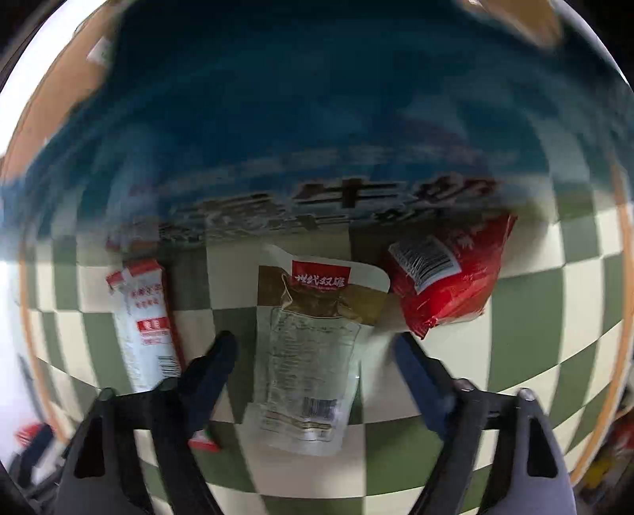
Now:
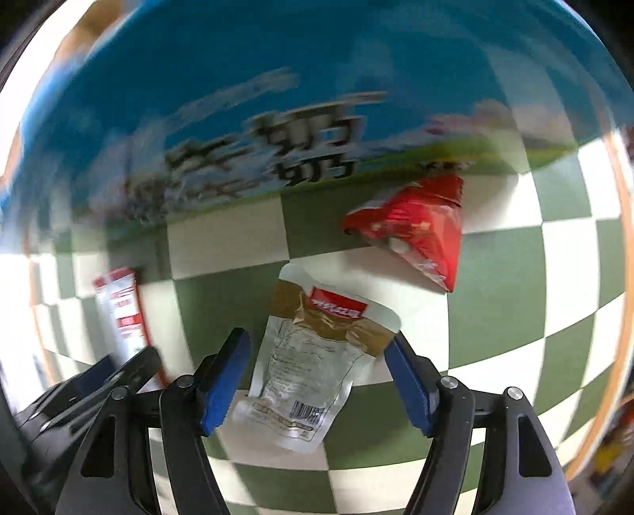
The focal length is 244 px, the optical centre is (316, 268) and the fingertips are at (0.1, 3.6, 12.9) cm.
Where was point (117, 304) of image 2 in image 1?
[139, 304]
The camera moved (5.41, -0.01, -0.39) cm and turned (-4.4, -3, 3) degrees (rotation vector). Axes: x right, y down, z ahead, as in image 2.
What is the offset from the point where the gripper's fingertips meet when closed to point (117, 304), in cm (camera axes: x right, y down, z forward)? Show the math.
In image 1: (139, 304)
Lens distortion: too large to triangulate
Depth by eye ≈ 13.5 cm
Right of the camera ≈ -14.7 cm
Down from the camera ≈ 2.7 cm
From the fingertips = (right, down, depth) - fingertips = (-14.7, 2.7, 13.5) - (0.1, 3.6, 12.9) = (-14.8, -0.9, 0.6) cm
Between the fingers? no
